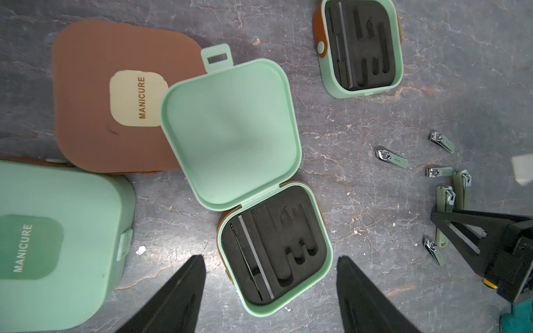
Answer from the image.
If the gripper heads right from where it is now, is it moving away from the brown case at [94, 66]?
yes
Which way — right or left — should the gripper move to line up with the closed green case at [74, 202]?
left
How must the closed green case at [74, 202] translate in the camera frame (left/right, up/down, forward/back) to arrive where the cream label at [139, 98] is? In meters, please.
right 0.038 m, up 0.073 m and forward 0.012 m
